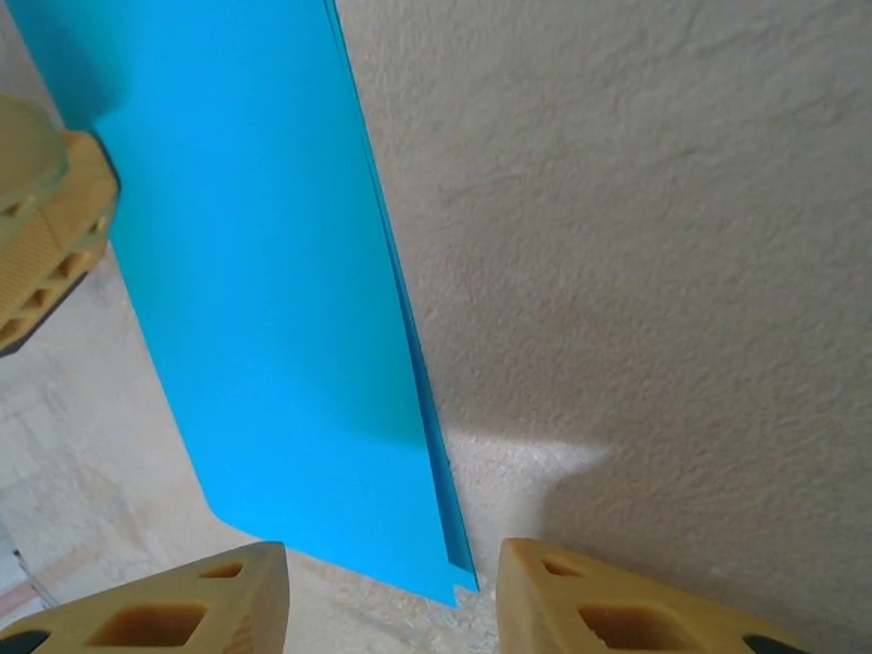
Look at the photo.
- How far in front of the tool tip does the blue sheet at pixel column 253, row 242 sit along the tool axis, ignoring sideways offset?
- About 4.3 cm along the axis.
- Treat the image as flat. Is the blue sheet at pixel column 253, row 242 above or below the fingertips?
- In the image, the blue sheet at pixel column 253, row 242 is above the fingertips.
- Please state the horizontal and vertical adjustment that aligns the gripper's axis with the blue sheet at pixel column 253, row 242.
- Shift 2.8 cm left and 4.1 cm up.
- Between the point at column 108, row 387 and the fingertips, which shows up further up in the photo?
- In the photo, the point at column 108, row 387 appears further up.
